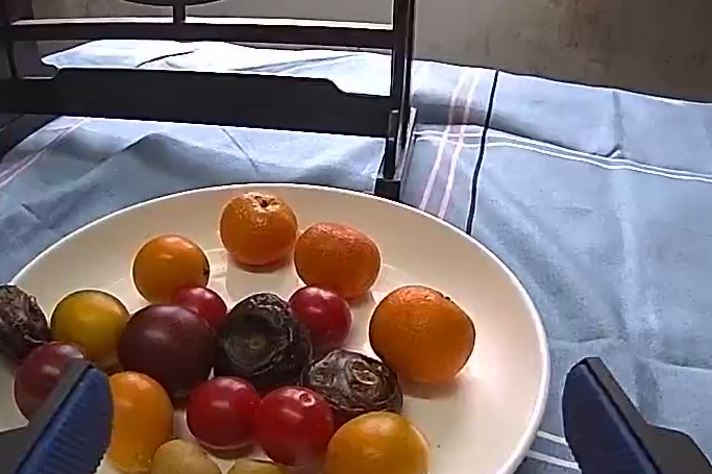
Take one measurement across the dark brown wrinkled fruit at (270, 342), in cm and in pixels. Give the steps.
Physical size ≈ 4.1 cm
Opposite edges: (220, 328), (310, 353)
Size in pixels = √((310 − 220)² + (353 − 328)²) = 93 px
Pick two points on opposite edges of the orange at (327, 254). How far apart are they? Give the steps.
Physical size ≈ 4.5 cm
Opposite edges: (295, 243), (379, 273)
Size in pixels = √((379 − 295)² + (273 − 243)²) = 89 px
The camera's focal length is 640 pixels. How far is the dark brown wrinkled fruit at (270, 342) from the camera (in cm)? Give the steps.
Depth = focal length × physical size ÷ size in pixels = 640 × 4.1 ÷ 93 = 28.2 cm
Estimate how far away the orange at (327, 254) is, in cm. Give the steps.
Depth = focal length × physical size ÷ size in pixels = 640 × 4.5 ÷ 89 = 32.4 cm
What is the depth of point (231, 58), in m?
0.68
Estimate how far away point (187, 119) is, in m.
0.49
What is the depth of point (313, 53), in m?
0.68
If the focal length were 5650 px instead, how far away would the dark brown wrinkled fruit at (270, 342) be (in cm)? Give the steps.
Depth = focal length × physical size ÷ size in pixels = 5650 × 4.1 ÷ 93 = 249.1 cm
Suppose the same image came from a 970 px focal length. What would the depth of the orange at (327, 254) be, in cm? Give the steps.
Depth = focal length × physical size ÷ size in pixels = 970 × 4.5 ÷ 89 = 49.0 cm
